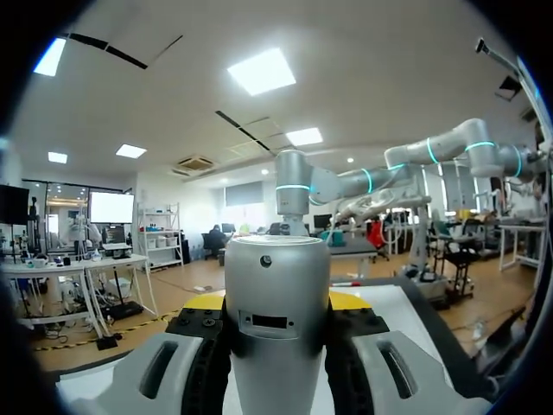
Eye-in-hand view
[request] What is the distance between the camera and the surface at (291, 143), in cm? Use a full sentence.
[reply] Relative to the camera, the surface at (291, 143) sits at a depth of 354.5 cm.
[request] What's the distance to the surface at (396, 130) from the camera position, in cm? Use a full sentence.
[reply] In camera coordinates, the surface at (396, 130) has a depth of 278.4 cm.
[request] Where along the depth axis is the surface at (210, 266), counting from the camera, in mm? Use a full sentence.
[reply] From the lens, the surface at (210, 266) is about 4391 mm away.
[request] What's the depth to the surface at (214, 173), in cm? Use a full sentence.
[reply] Measured from the camera, the surface at (214, 173) is 470.4 cm away.
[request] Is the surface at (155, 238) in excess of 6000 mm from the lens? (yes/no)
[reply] No.
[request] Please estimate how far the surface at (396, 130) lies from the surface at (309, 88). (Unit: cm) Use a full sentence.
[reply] The surface at (396, 130) and the surface at (309, 88) are 208.7 cm apart.
